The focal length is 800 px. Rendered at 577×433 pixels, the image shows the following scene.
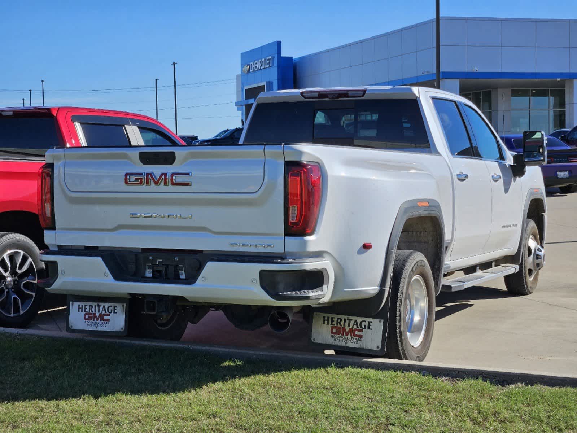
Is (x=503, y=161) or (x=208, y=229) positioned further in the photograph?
(x=503, y=161)

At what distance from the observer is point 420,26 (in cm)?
4766

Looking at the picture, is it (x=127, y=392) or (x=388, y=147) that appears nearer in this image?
(x=127, y=392)

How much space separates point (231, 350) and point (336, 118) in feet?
8.06

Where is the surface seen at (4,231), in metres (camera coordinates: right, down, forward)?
(-2.73, 0.14, 7.71)

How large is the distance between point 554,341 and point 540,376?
1707 mm

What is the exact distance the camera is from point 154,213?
5.27 metres

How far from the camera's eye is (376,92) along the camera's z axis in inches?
277

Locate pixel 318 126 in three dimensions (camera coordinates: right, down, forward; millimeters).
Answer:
(277, -819, 7340)

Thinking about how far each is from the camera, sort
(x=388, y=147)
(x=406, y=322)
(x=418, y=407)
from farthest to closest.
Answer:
1. (x=388, y=147)
2. (x=406, y=322)
3. (x=418, y=407)

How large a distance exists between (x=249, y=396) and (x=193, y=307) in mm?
1322

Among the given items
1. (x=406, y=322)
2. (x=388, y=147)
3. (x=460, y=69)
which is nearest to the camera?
(x=406, y=322)

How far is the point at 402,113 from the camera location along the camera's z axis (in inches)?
274

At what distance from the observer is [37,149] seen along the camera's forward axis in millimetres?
8078

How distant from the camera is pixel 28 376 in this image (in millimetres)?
5477

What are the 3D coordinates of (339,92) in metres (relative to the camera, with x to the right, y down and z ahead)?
(0.45, -1.10, 7.14)

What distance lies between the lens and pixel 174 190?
5176 millimetres

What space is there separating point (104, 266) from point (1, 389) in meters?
1.02

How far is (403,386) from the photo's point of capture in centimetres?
510

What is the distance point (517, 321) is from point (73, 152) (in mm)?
4479

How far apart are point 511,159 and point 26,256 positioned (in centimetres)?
504

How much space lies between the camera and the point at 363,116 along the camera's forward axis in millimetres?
7141

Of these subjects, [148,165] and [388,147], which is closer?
[148,165]
